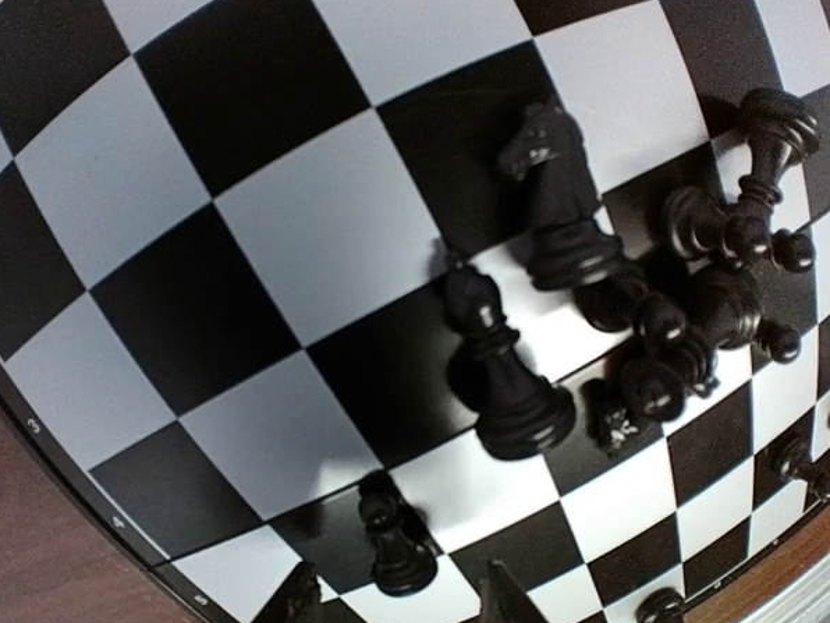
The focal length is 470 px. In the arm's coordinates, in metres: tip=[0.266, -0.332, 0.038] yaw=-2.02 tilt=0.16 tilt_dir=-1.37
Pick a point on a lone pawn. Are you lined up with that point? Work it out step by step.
Lone pawn: at (397, 541)
Spot straight below the gripper: (399, 568)
Gap right in the image ≈ 0.001 m
Gap up in the image ≈ 0.008 m
Image right, in the arm's axes = (cos(yaw), sin(yaw)) = (cos(-2.02), sin(-2.02)) = (-0.434, -0.901)
Image up, in the arm's axes = (-sin(yaw), cos(yaw)) = (0.901, -0.434)
Move = gap right * image right + gap up * image up = 0.001 * (-0.434, -0.901) + 0.008 * (0.901, -0.434) = (0.007, -0.004) m
Target = tip + move = (0.266, -0.332) + (0.007, -0.004) = (0.273, -0.336) m
Length of the move = sqrt(0.007^2 + (-0.004)^2) = 0.008 m
Lined up (within 0.02 m)? 0.008 < 0.02, so yes
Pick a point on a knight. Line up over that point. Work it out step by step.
Knight: at (559, 202)
Spot straight below the gripper: (399, 568)
Gap right in the image ≈ 0.025 m
Gap up in the image ≈ 0.079 m
Image right, in the arm's axes = (cos(yaw), sin(yaw)) = (cos(-2.02), sin(-2.02)) = (-0.434, -0.901)
Image up, in the arm's axes = (-sin(yaw), cos(yaw)) = (0.901, -0.434)
Move = gap right * image right + gap up * image up = 0.025 * (-0.434, -0.901) + 0.079 * (0.901, -0.434) = (0.060, -0.057) m
Target = tip + move = (0.266, -0.332) + (0.060, -0.057) = (0.326, -0.389) m
Length of the move = sqrt(0.060^2 + (-0.057)^2) = 0.083 m
Lined up before the move (within 0.02 m)? 0.083 >= 0.02, so no
